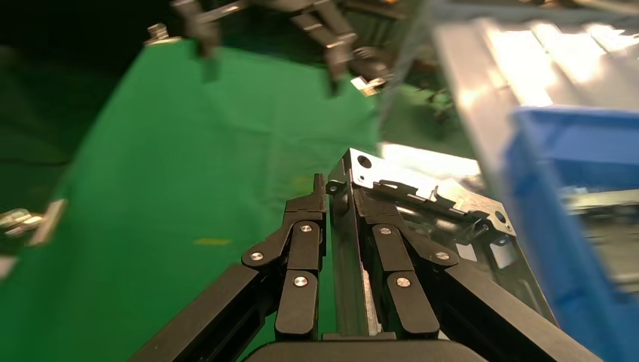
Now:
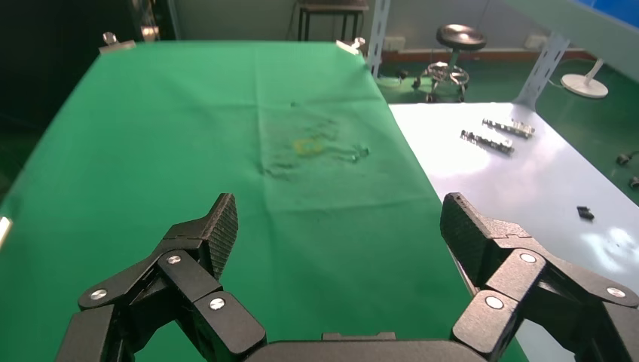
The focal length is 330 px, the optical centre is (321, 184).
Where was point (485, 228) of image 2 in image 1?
on the gripper
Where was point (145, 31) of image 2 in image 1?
out of view
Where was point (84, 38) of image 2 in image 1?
out of view
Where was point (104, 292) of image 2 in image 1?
on the gripper
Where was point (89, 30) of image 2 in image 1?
out of view
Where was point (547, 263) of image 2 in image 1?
on the gripper
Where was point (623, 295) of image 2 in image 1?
on the gripper
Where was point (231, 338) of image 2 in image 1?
on the gripper
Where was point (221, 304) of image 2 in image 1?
on the gripper
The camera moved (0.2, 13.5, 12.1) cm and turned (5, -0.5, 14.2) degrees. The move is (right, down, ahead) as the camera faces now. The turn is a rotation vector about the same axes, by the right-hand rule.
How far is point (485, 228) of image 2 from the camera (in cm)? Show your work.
Match in image 1: it moves with the camera, so can't triangulate
Depth ≈ 11.8 cm
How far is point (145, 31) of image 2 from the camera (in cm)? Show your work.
Match in image 1: out of view, so can't triangulate
Depth ≈ 196.2 cm
